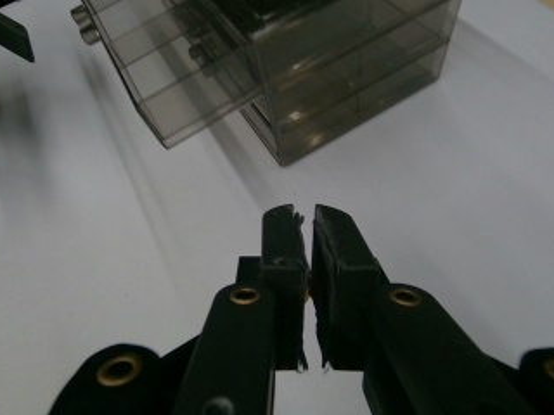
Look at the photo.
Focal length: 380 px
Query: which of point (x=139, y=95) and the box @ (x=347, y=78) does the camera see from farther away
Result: box @ (x=347, y=78)
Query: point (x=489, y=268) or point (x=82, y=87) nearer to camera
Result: point (x=489, y=268)
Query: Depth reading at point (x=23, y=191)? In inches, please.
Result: 11.5
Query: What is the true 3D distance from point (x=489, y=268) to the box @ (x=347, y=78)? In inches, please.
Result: 5.3
